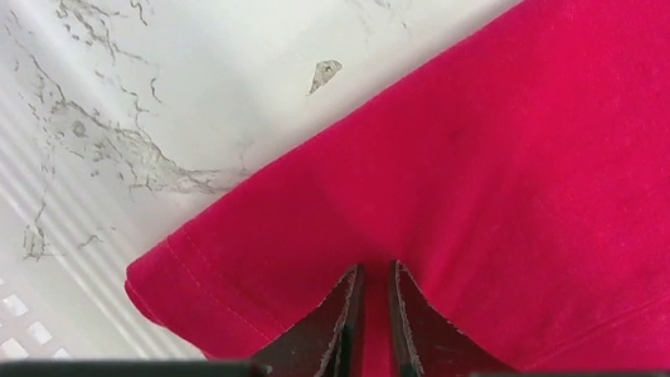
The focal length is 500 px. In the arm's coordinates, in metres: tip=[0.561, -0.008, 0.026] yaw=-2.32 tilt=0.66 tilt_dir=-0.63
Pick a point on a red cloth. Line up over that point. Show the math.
Red cloth: pixel (567, 177)
Spot straight below the gripper: (376, 270)
Error right in the image ≈ 0.056 m
Error up in the image ≈ 0.030 m
Image right, in the arm's axes = (cos(yaw), sin(yaw)) = (cos(-2.32), sin(-2.32)) = (-0.681, -0.732)
Image up, in the arm's axes = (-sin(yaw), cos(yaw)) = (0.732, -0.681)
Move = error right · image right + error up · image up = 0.056 · (-0.681, -0.732) + 0.030 · (0.732, -0.681) = (-0.016, -0.061) m
New position = tip + move = (0.561, -0.008) + (-0.016, -0.061) = (0.545, -0.069) m
Distance to move = √((-0.016)² + (-0.061)²) = 0.063 m
Already lined up (within 0.02 m)? 0.063 ≥ 0.02, so no
